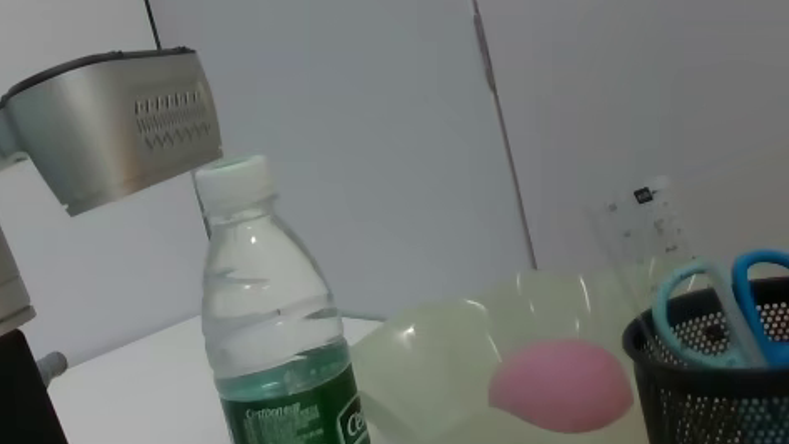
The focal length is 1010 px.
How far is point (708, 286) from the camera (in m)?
0.34
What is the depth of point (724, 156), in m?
0.51
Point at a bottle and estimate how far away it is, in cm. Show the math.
Pixel: (277, 349)
Endpoints: (218, 383), (347, 351)
Size in the image = √((347 - 218)² + (383 - 351)²) = 133 px
True size ≈ 5.7 cm
Depth = focal length × true size / size in the image = 1010 × 5.7 / 133 = 43.3 cm
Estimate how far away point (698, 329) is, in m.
0.34
